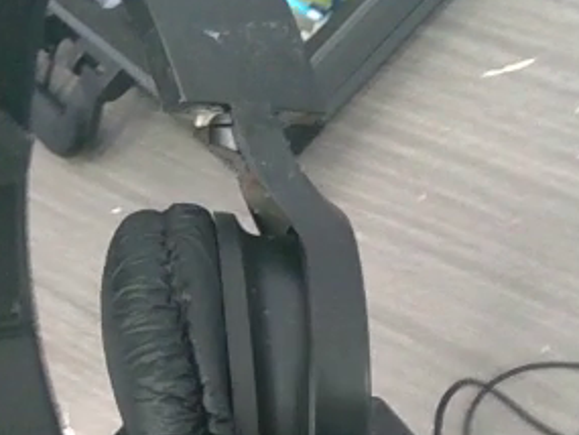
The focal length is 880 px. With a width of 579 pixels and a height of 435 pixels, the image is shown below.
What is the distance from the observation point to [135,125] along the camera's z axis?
51.0 centimetres

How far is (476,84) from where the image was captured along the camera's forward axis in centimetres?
45.4

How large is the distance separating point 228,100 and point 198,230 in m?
0.022

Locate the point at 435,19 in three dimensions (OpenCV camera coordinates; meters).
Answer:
(0.077, -0.103, 0.477)

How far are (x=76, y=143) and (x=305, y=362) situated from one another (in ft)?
1.329

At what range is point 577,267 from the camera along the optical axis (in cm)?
40.1

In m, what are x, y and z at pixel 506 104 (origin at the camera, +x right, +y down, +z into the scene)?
(0.108, -0.055, 0.445)

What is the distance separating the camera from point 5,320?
244 millimetres

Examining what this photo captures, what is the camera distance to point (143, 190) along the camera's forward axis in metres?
0.491

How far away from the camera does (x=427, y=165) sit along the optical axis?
17.49 inches

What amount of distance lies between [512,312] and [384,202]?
86 millimetres

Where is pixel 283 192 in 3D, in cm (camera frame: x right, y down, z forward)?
(-0.1, -0.3, 12.4)

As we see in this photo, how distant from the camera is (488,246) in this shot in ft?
1.371

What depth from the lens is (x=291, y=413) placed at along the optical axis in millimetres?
111

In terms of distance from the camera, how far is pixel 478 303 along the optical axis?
408 mm
